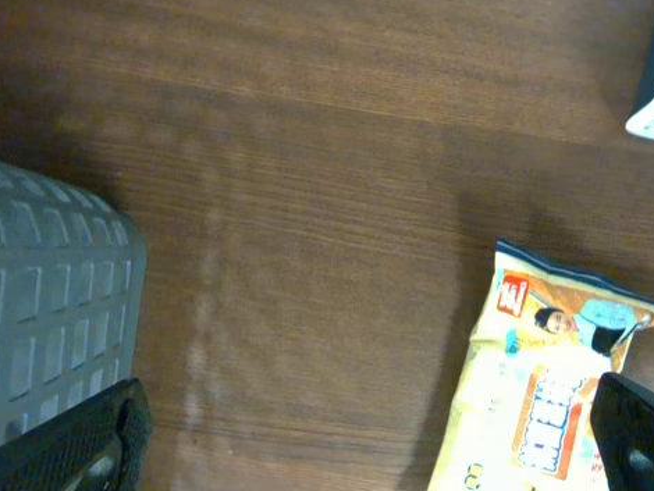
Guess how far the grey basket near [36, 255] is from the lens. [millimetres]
Approx. 208 mm
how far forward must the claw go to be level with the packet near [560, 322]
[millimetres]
Approx. 183 mm
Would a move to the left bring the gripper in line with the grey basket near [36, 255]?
Yes
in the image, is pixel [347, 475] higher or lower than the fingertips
Lower
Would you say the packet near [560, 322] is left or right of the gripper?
Right
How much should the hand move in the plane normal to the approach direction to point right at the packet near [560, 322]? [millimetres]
127 mm to the right and 113 mm down
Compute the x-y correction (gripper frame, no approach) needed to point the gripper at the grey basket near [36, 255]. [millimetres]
157 mm to the left and 25 mm down
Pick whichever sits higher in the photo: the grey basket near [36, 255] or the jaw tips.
The grey basket near [36, 255]
